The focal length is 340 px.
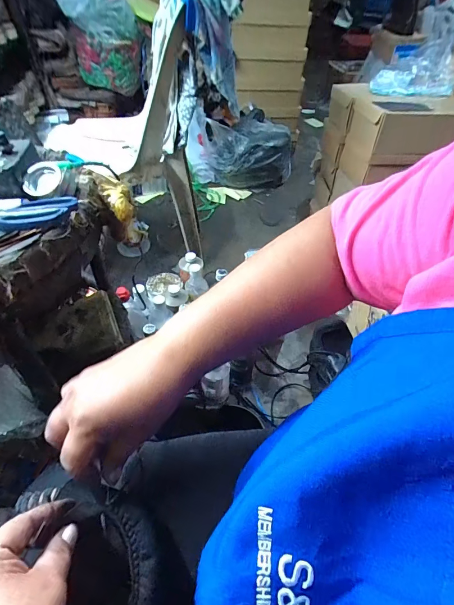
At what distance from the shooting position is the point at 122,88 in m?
1.482

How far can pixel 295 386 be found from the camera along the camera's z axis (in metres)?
0.877

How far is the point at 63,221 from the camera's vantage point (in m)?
0.388

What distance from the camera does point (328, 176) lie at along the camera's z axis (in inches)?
46.93

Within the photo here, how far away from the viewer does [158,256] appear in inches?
48.21

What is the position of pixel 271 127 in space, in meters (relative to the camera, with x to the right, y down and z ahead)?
(0.190, -0.755, 1.454)

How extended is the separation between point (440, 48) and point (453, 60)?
79 millimetres

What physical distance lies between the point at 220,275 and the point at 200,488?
2.067 feet

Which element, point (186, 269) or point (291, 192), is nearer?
point (186, 269)

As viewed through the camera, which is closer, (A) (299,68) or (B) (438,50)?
(B) (438,50)

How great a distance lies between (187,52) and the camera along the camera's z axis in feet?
2.366

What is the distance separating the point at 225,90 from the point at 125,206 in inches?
19.13

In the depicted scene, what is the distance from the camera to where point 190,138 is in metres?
1.525

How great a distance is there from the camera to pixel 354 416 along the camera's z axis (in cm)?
16.8

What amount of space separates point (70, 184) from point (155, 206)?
113.0 cm

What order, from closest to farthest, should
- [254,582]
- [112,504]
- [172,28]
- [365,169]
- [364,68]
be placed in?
[254,582]
[112,504]
[172,28]
[365,169]
[364,68]

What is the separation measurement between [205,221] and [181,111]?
541 millimetres

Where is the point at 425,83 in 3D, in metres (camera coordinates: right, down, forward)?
(0.625, -0.692, 1.063)

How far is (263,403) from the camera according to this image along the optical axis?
839 millimetres

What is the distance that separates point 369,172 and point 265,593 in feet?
3.289

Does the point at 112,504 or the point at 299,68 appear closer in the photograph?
the point at 112,504

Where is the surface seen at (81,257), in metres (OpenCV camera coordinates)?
(-0.181, -0.056, 0.420)

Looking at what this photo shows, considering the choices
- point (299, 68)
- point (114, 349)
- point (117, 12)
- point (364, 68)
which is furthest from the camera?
point (364, 68)
